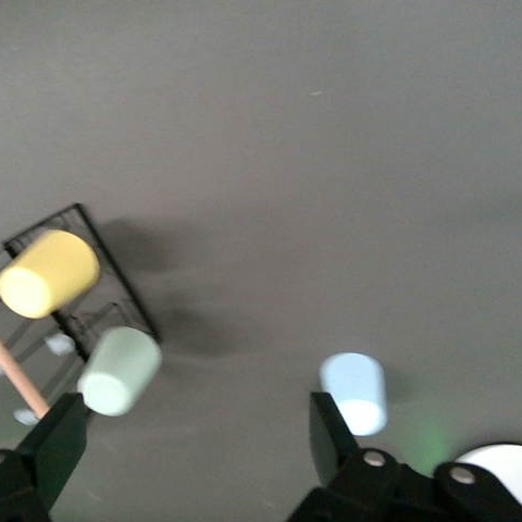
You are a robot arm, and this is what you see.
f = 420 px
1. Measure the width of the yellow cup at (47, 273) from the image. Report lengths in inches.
2.9
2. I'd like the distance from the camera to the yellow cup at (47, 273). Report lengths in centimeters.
42.8
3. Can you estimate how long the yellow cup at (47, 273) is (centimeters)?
10.4
